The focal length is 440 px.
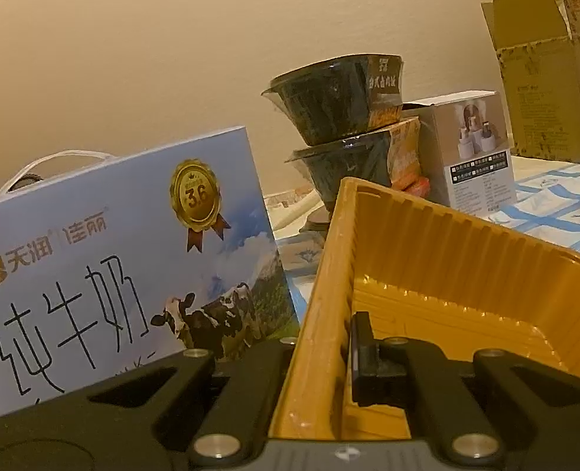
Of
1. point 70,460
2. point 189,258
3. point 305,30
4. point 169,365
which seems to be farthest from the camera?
point 305,30

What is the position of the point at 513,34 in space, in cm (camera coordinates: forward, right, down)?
(82.4, 49.4, -45.4)

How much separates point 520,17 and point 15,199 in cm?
97.8

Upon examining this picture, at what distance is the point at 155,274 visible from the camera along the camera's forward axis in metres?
0.25

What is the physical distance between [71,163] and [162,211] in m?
0.90

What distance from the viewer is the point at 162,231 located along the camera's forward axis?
0.25m

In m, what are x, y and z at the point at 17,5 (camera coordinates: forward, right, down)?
(0.889, -0.751, -0.587)

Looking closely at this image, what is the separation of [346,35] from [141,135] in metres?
0.59

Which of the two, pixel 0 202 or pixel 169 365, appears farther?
pixel 0 202

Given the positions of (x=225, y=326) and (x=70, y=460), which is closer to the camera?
(x=70, y=460)

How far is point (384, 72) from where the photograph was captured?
489mm

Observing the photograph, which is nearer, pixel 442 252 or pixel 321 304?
pixel 321 304

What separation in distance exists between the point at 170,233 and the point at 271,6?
969 millimetres

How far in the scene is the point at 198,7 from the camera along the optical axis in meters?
1.00

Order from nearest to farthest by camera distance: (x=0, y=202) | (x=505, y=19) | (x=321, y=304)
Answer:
1. (x=321, y=304)
2. (x=0, y=202)
3. (x=505, y=19)

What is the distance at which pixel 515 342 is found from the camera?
10.73 inches

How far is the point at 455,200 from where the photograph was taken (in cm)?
57.0

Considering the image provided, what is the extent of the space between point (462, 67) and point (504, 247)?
105.9 centimetres

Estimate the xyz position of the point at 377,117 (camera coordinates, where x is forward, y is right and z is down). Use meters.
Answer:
(0.482, 0.098, -0.134)

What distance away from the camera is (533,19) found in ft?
2.43

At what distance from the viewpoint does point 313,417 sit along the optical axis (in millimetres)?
83

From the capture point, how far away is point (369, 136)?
1.520 ft

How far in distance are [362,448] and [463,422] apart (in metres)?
0.02
